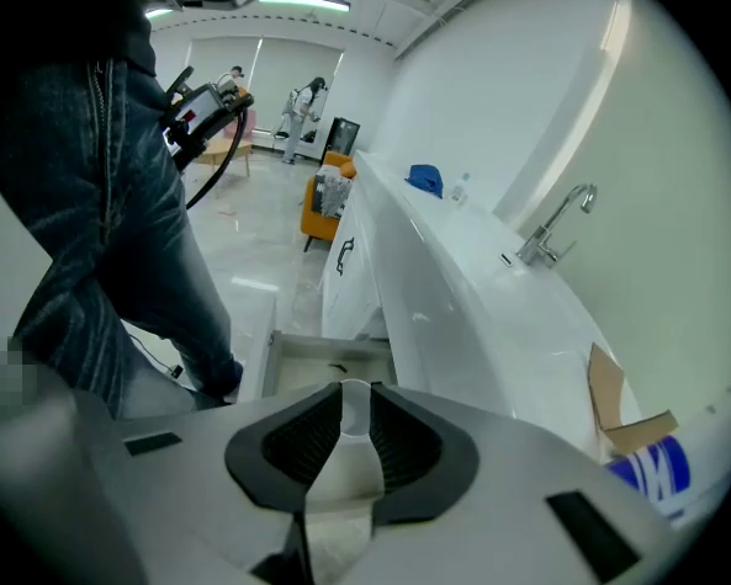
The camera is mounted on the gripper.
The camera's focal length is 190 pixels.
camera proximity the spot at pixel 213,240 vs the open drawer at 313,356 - The open drawer at 313,356
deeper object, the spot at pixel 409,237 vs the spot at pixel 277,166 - The spot at pixel 277,166
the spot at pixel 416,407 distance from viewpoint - 7.9 cm
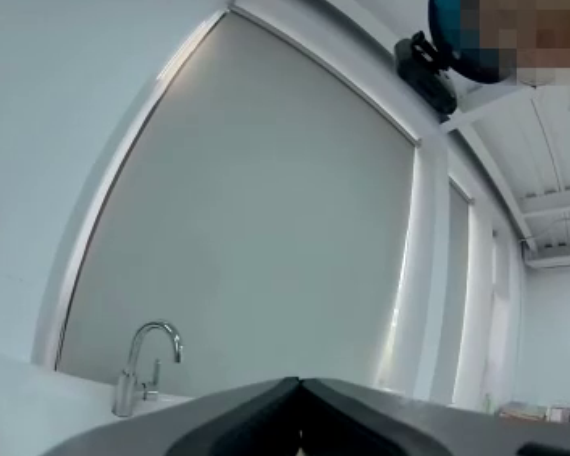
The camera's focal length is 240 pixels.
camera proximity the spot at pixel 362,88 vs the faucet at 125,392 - The faucet at 125,392
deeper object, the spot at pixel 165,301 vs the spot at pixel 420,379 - The spot at pixel 420,379
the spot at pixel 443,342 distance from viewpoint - 151.1 cm
